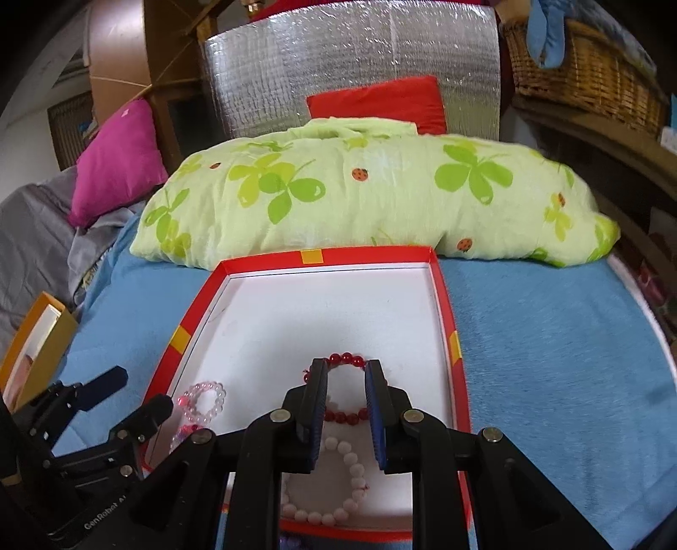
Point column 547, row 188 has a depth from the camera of 24 centimetres.
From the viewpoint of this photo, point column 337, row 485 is 15 centimetres away.
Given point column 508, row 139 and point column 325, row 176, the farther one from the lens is point column 508, row 139.
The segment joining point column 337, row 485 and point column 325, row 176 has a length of 31 centimetres.
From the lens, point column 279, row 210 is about 30 centimetres away.
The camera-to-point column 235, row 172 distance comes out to 32 centimetres.
